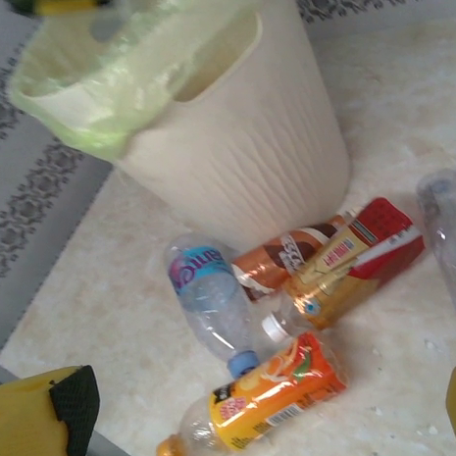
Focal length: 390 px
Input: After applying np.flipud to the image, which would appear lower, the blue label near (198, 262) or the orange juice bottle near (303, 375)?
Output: The blue label.
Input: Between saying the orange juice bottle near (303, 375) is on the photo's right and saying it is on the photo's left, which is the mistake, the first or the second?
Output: The second.
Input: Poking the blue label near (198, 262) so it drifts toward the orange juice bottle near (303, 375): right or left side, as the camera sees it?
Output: Left.
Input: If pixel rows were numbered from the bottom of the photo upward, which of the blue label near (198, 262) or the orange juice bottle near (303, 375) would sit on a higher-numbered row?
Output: The blue label.
